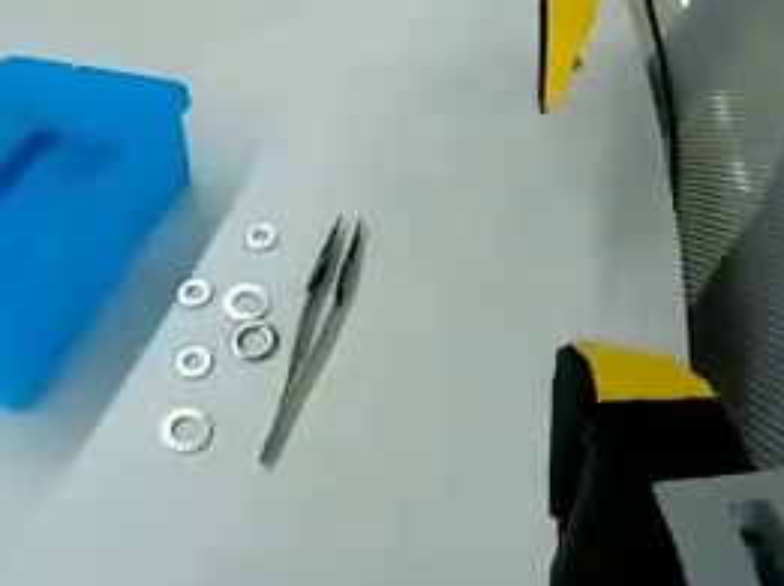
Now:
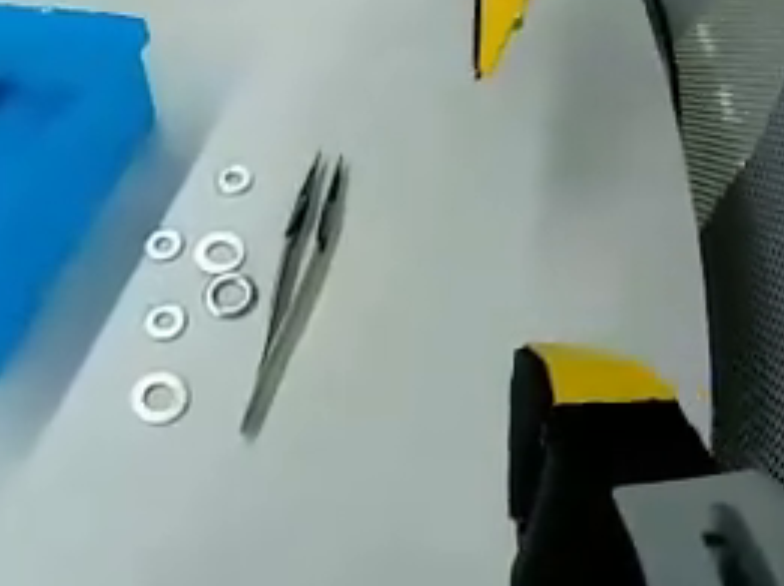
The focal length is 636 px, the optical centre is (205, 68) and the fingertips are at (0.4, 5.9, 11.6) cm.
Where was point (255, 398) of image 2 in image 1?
[273, 433]
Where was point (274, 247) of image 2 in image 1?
[296, 300]
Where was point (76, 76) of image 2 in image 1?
[117, 133]
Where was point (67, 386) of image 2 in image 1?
[100, 416]
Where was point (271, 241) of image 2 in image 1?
[294, 294]
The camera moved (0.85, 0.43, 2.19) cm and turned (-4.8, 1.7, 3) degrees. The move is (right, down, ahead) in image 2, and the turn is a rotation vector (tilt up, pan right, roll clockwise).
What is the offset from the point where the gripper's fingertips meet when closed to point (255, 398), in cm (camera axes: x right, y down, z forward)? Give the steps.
Same point in image 1: (273, 433)
Lens distortion: too large to triangulate
Depth ≈ 18.6 cm
Right of the camera ≈ 1.6 cm
Down from the camera ≈ 10.7 cm
Offset = (right, down, depth) - fingertips = (1.6, 10.7, 18.6) - (0.4, 5.9, 11.6) = (1.2, 4.8, 7.0) cm
Would the fingertips close on that exact spot? no
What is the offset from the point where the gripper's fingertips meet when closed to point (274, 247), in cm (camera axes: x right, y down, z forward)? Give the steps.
Same point in image 1: (296, 300)
Lens distortion: too large to triangulate
Depth ≈ 23.3 cm
Right of the camera ≈ 2.6 cm
Down from the camera ≈ 6.8 cm
Offset = (right, down, depth) - fingertips = (2.6, 6.8, 23.3) - (0.4, 5.9, 11.6) = (2.2, 0.9, 11.7) cm
Would the fingertips close on that exact spot? no
